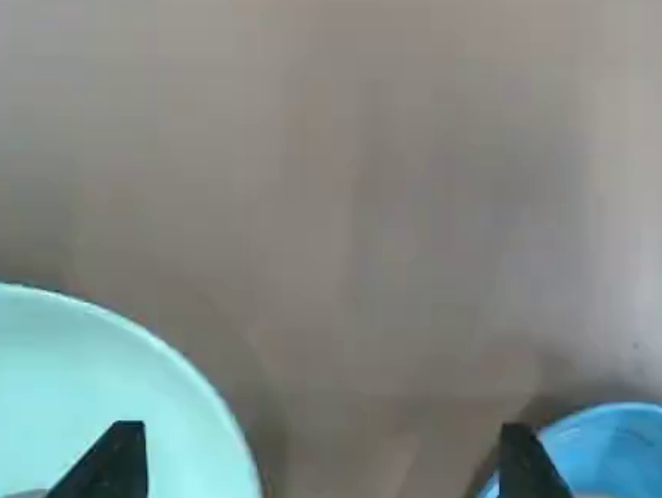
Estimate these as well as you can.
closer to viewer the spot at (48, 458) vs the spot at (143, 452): the spot at (143, 452)
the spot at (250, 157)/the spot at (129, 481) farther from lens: the spot at (250, 157)
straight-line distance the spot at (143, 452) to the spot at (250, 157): 144 millimeters
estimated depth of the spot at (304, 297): 267 millimeters
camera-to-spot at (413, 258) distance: 284 millimeters
